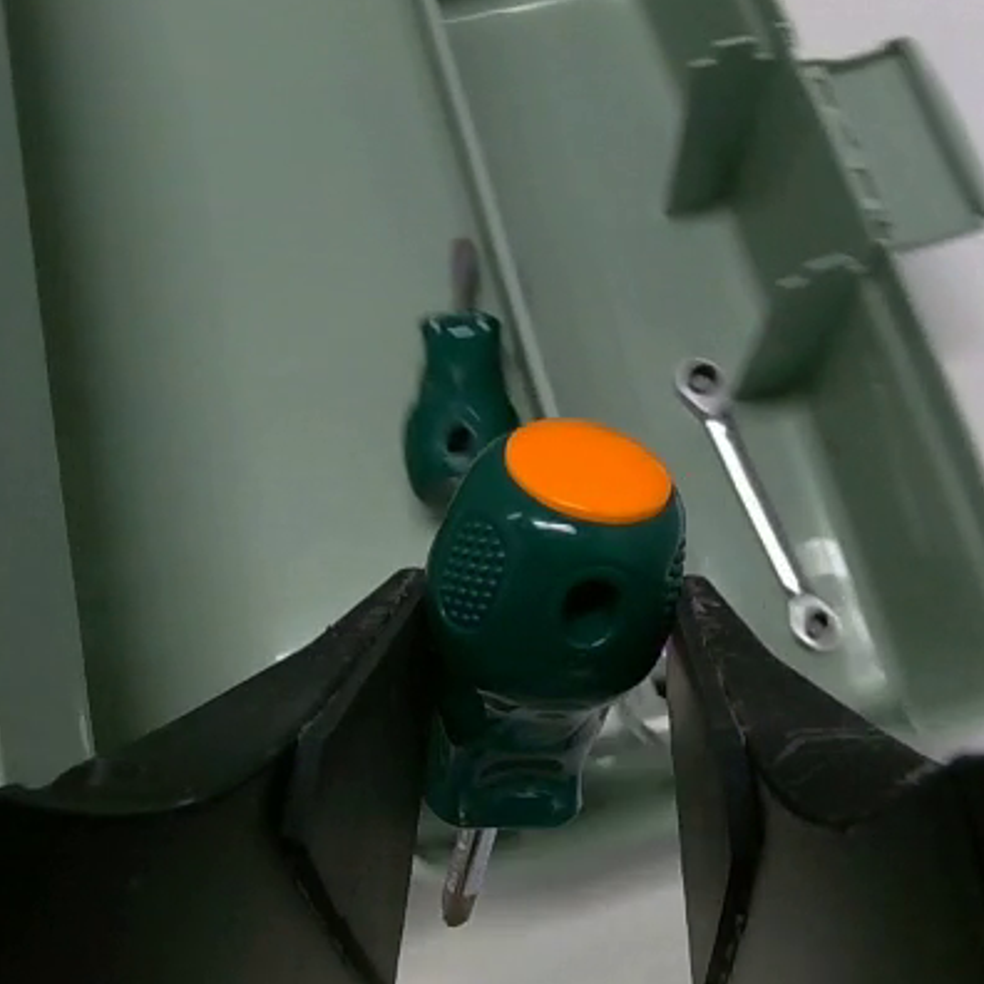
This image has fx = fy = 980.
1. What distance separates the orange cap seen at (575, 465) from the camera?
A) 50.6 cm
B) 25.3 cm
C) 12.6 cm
C
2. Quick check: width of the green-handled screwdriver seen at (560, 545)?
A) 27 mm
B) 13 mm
A
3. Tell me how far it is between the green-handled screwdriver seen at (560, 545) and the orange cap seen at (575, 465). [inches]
0.5 in.
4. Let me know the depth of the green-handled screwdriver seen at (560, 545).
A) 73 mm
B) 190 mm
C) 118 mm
C
